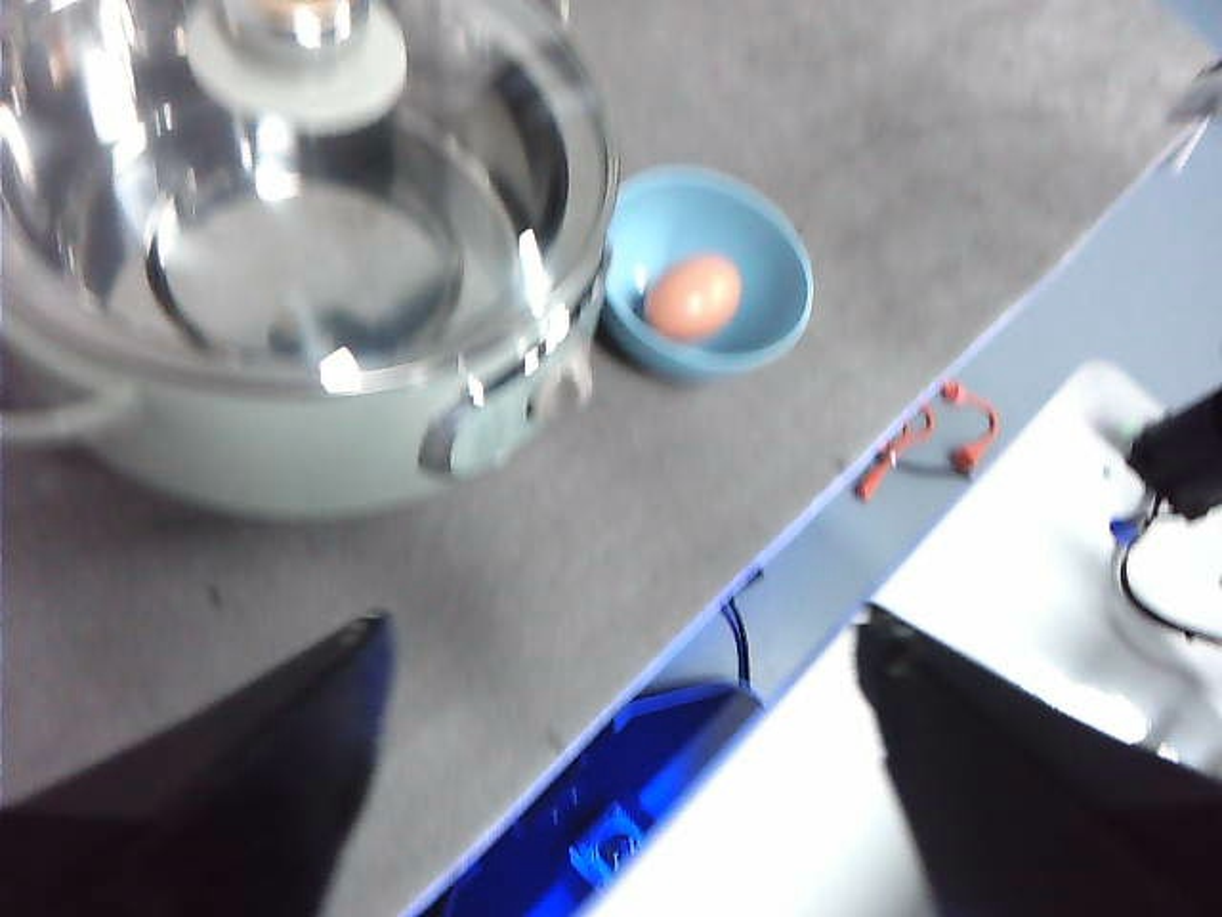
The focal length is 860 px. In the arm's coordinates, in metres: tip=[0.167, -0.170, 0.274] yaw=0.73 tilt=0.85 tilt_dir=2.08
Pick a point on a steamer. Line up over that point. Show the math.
Steamer: at (251, 461)
Spot straight below the gripper: (476, 801)
Error right in the picture ≈ -0.093 m
Error up in the picture ≈ 0.102 m
Picture right, in the arm's axes = (cos(yaw), sin(yaw)) = (cos(0.73), sin(0.73)) = (0.745, 0.667)
Picture up, in the arm's axes = (-sin(yaw), cos(yaw)) = (-0.667, 0.745)
Move = error right * picture right + error up * picture up = -0.093 * (0.745, 0.667) + 0.102 * (-0.667, 0.745) = (-0.137, 0.014) m
Target = tip + move = (0.167, -0.170) + (-0.137, 0.014) = (0.030, -0.156) m
Distance to move = sqrt((-0.137)^2 + 0.014^2) = 0.138 m
Already lined up (within 0.02 m)? 0.138 >= 0.02, so no
